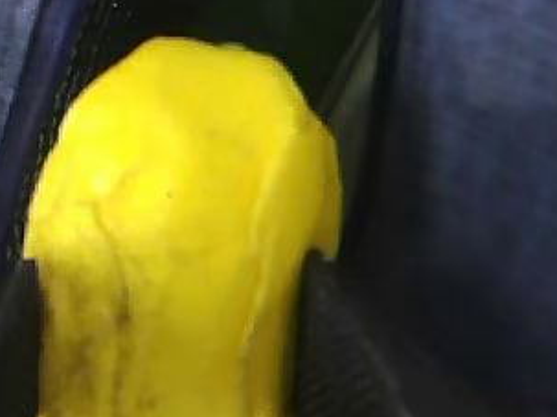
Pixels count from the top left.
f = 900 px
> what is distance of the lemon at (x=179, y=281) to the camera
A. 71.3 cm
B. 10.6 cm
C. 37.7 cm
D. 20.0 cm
B.
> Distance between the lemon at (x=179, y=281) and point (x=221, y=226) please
0.8 cm
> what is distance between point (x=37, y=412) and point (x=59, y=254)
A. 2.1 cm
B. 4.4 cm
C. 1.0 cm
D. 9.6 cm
A.
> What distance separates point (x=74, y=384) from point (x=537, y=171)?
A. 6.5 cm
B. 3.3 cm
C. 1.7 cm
A.
